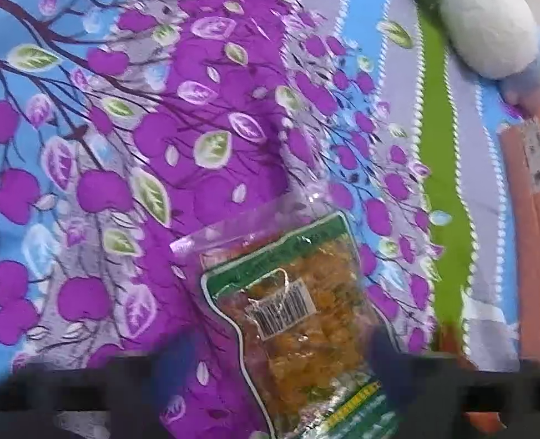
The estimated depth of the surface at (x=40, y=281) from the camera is 154 mm.
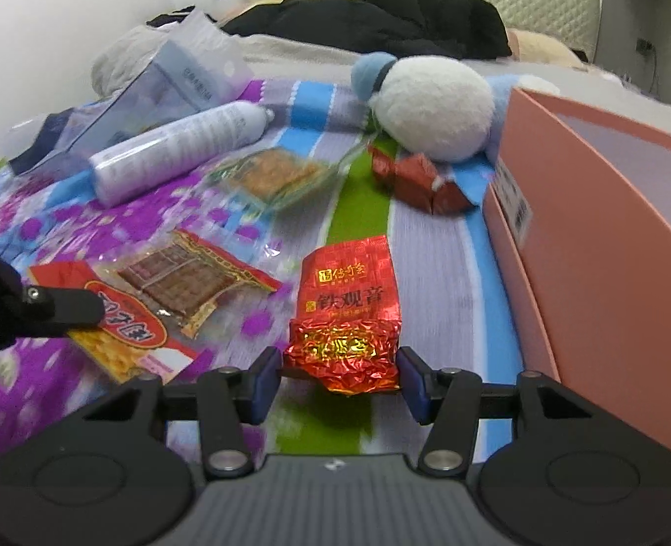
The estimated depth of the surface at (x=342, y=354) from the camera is 133 mm.
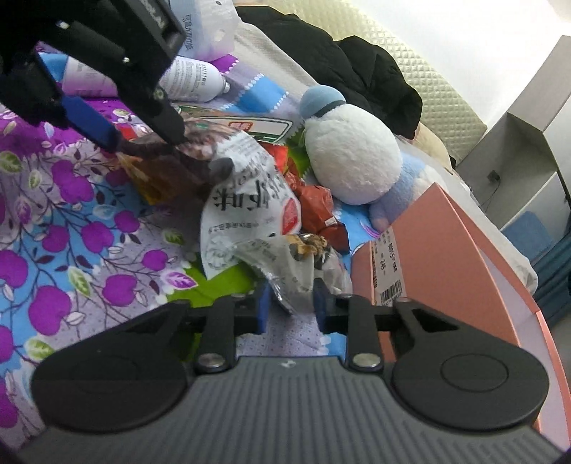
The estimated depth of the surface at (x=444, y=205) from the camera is 175 mm.
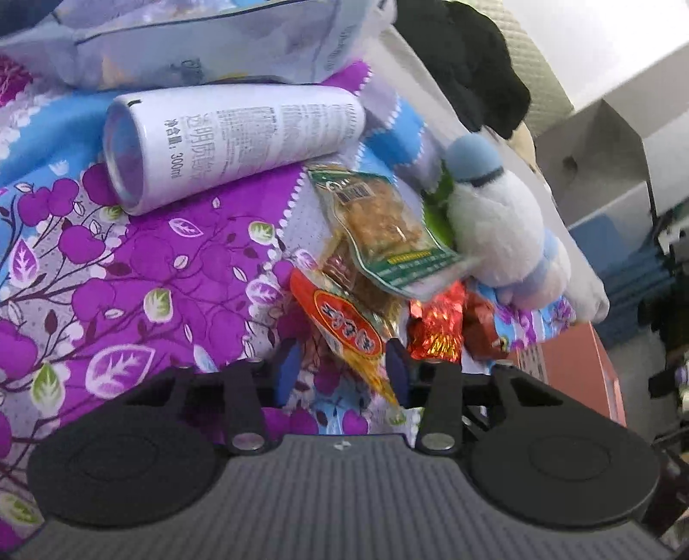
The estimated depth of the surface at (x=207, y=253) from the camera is 152 mm.
